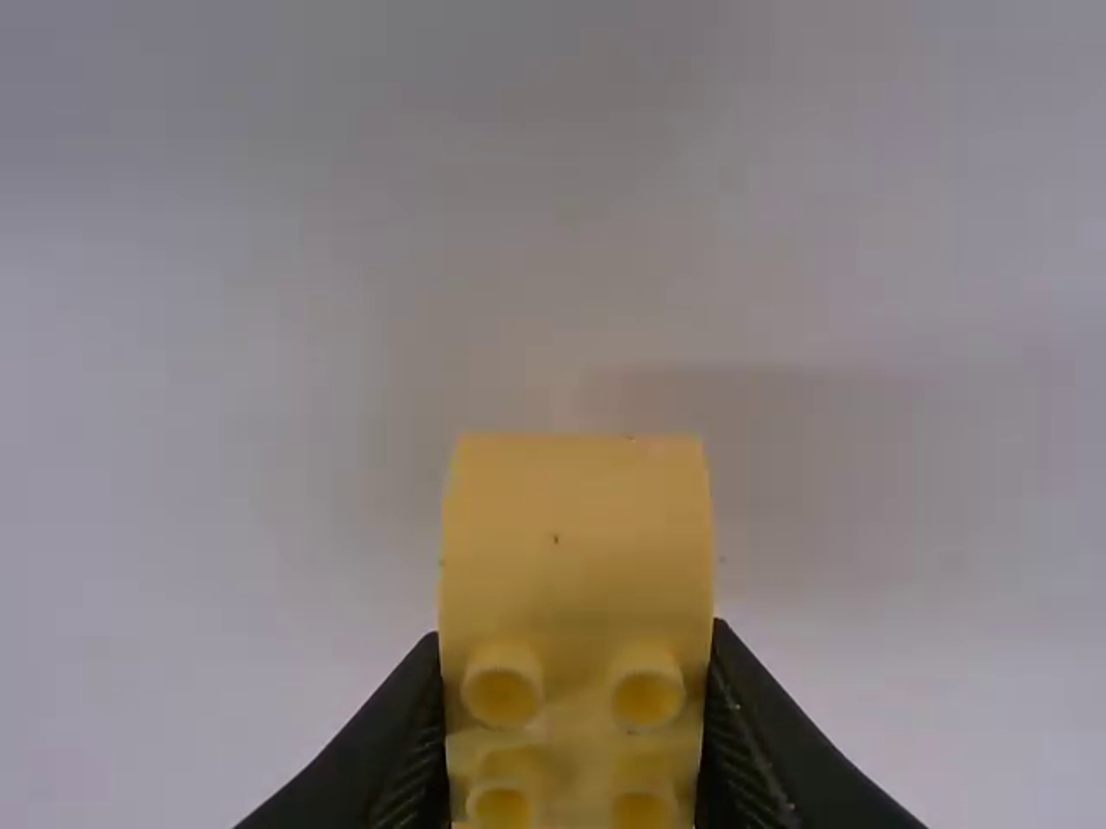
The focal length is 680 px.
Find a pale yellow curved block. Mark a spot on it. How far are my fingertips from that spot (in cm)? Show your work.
Where the fingertips would meet: pixel (571, 665), depth ≈ 9.5 cm
Pale yellow curved block: pixel (578, 605), depth ≈ 7.7 cm
Ahead = object depth - fingertip depth = 7.7 - 9.5 = -1.8 cm
Right of the fingertips ≈ 0.1 cm
Down from the fingertips ≈ -1.3 cm
Total distance = √(ahead² + right² + down²) = √((-1.8)² + 0.1² + (-1.3)²) = 2.2 cm
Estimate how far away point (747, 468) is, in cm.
11.6
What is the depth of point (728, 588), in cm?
12.7
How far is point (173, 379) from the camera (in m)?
0.106
